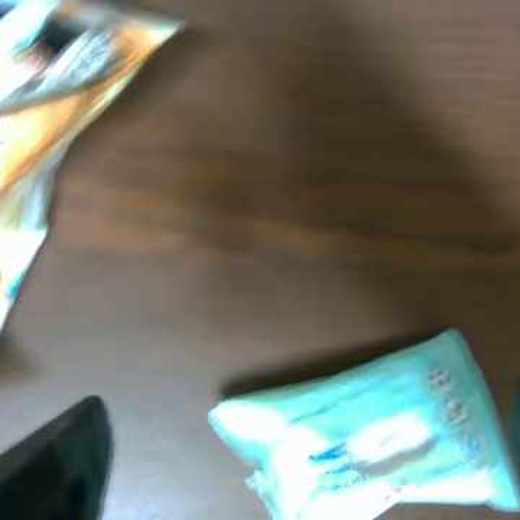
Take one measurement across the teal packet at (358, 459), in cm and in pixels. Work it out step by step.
True size: about 12.2 cm
Edges: (256, 491), (497, 417)
Apparent size = sqrt((497 - 256)^2 + (491 - 417)^2) = 252 px
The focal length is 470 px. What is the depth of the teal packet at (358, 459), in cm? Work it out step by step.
Distance = focal length * true size / apparent size = 470 * 12.2 / 252 = 22.8 cm
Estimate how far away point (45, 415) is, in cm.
20.1
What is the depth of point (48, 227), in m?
0.210
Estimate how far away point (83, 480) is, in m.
0.079
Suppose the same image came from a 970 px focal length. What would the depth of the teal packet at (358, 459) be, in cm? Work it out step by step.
Distance = focal length * true size / apparent size = 970 * 12.2 / 252 = 47.0 cm
